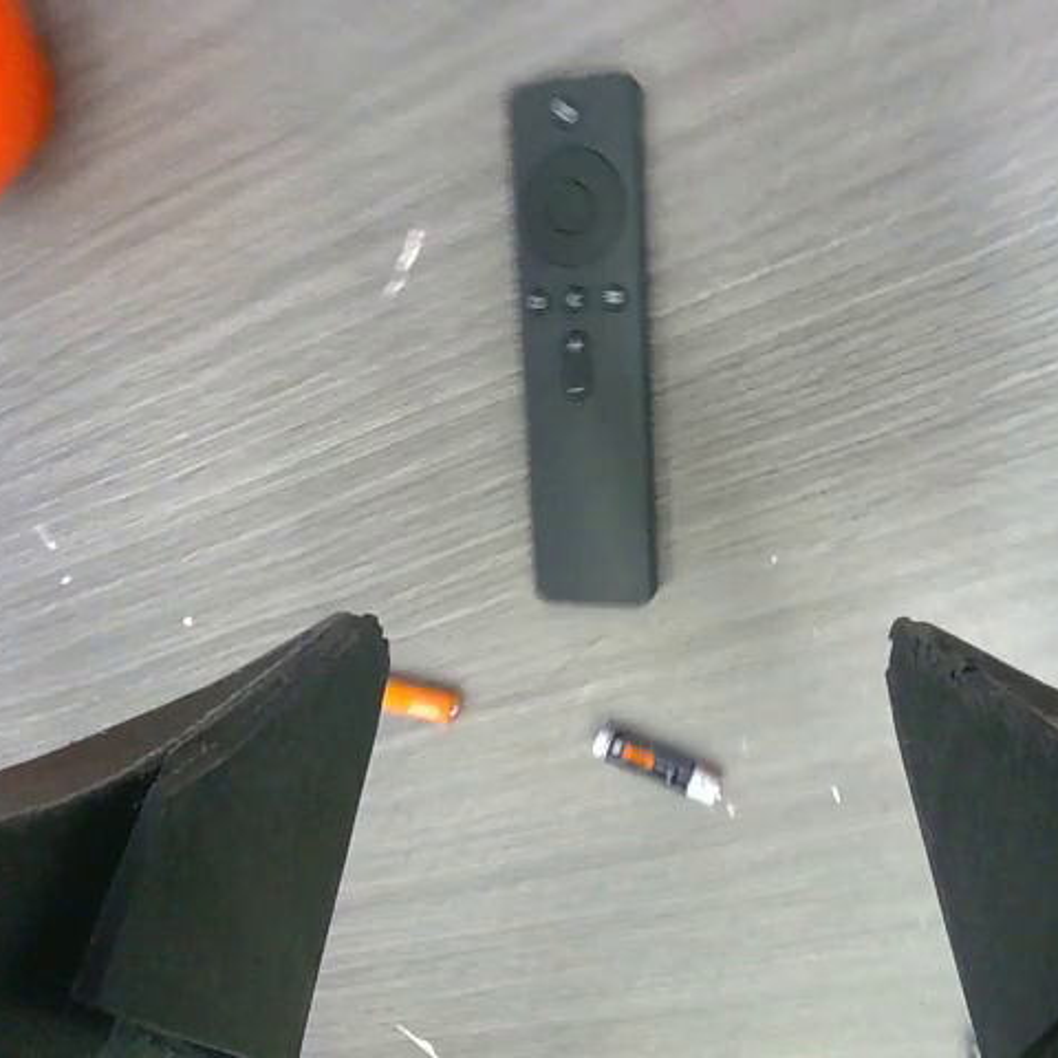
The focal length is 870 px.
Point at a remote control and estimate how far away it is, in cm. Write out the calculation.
Pixel: (578, 142)
Opposite edges: (574, 79), (594, 603)
Size in pixels = sqrt((594 - 574)^2 + (603 - 79)^2) = 524 px
Actual size: about 14.6 cm
Distance = focal length * actual size / size in pixels = 870 * 14.6 / 524 = 24.2 cm
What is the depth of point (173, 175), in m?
0.280
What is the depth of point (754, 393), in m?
0.250
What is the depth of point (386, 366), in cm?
27.6
